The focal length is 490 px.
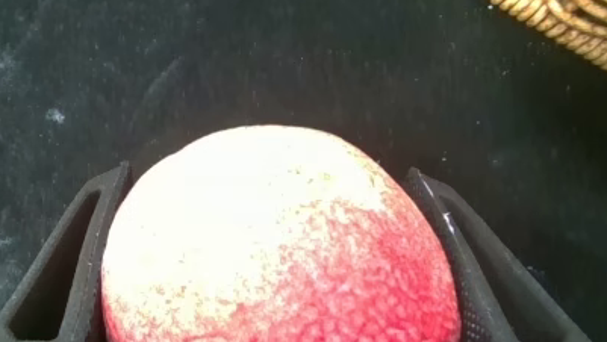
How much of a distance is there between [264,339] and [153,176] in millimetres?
40

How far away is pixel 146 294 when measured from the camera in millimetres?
78

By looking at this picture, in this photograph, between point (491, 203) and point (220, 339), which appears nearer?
point (220, 339)

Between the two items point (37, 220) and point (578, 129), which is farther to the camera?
point (578, 129)

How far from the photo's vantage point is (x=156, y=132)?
0.450 ft

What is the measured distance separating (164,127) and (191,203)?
0.060m

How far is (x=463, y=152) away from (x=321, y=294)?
0.084 m

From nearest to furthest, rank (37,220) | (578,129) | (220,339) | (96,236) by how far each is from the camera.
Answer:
(220,339), (96,236), (37,220), (578,129)

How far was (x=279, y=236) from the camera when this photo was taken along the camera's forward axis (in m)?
0.081

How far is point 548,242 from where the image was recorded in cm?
14.4

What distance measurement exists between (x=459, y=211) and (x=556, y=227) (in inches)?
1.77

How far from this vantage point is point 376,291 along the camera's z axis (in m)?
0.080

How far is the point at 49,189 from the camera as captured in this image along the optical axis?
131 mm

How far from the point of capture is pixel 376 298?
79 millimetres

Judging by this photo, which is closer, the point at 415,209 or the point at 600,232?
the point at 415,209

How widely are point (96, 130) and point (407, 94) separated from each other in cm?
8.9

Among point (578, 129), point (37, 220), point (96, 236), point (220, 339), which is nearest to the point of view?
point (220, 339)

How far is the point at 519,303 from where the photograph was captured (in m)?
0.096

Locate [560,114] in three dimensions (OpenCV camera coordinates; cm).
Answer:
(7.1, -1.5, 15.0)

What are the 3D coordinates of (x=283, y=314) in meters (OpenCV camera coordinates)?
(-0.003, 0.022, 0.074)

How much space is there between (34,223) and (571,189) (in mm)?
150

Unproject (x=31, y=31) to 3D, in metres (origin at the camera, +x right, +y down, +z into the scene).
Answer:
(-0.080, -0.042, 0.138)

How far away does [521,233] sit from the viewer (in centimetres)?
14.3
